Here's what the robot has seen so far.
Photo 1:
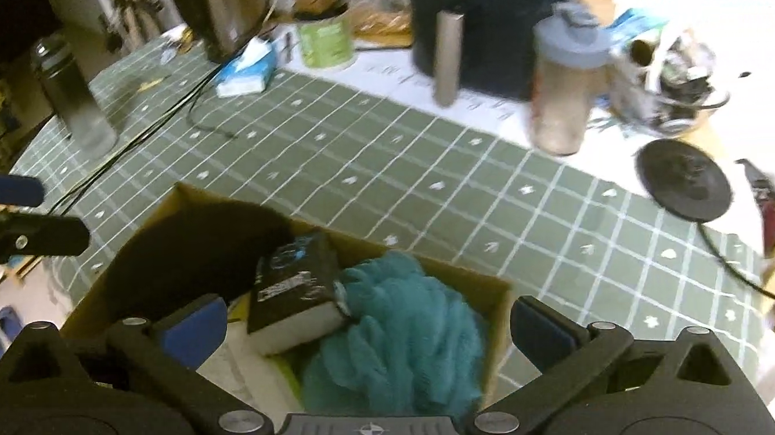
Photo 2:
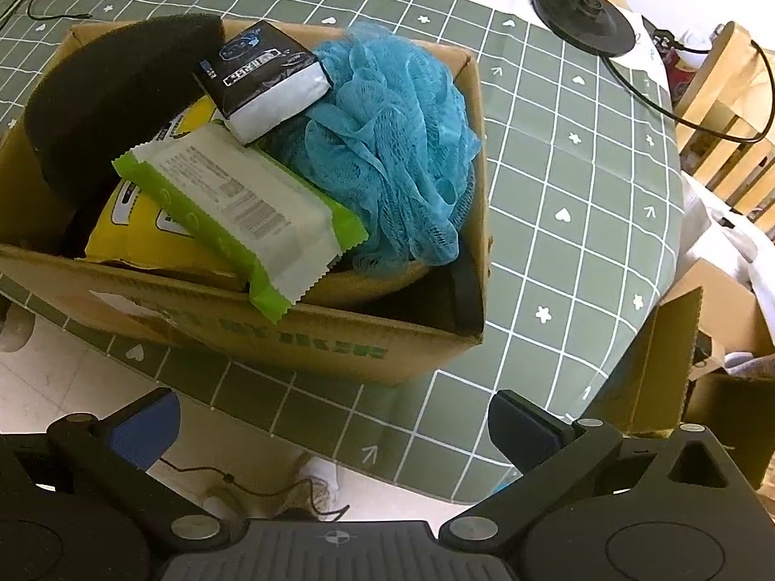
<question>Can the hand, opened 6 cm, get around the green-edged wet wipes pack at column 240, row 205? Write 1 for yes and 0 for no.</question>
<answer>1</answer>
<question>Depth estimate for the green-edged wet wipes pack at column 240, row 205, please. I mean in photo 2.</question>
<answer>18.6 cm</answer>
